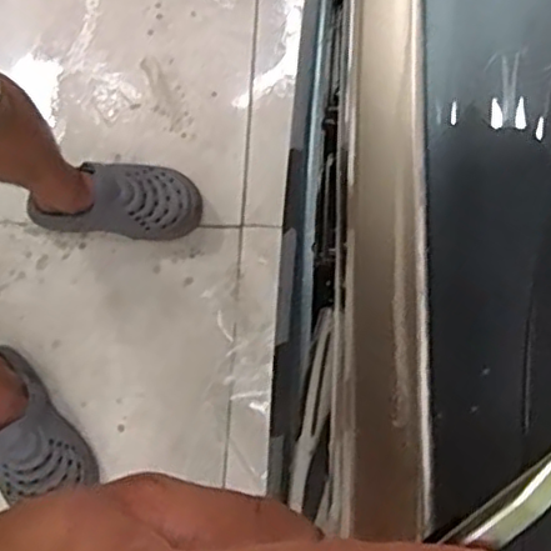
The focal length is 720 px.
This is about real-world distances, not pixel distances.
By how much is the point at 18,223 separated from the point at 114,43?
1.148ft

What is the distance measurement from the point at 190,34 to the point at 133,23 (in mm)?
106

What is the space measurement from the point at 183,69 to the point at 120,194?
265 mm

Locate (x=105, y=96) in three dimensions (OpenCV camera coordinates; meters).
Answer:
(-0.288, -0.307, 1.207)

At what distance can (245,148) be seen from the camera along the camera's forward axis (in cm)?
116.2

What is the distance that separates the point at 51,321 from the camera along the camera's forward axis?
1.141 m

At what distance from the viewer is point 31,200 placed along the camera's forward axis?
112.8 cm

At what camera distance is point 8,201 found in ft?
3.757

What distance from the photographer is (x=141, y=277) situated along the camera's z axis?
113.7 centimetres

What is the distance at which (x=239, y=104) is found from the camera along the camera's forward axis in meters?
1.183

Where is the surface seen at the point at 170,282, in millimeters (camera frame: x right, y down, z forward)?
(-161, 6, 1133)

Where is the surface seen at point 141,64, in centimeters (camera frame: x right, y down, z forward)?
(-22.8, -36.4, 120.5)

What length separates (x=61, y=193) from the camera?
41.16 inches

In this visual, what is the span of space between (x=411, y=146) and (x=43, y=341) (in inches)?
39.57

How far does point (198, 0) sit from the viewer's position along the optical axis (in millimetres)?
1228

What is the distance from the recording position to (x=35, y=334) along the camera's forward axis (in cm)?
113.7
